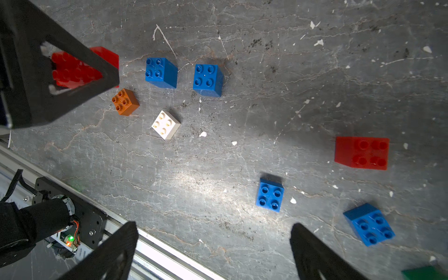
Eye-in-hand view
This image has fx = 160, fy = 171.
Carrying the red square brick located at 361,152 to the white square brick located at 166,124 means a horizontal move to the left in the frame.
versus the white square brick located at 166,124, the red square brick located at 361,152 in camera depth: closer
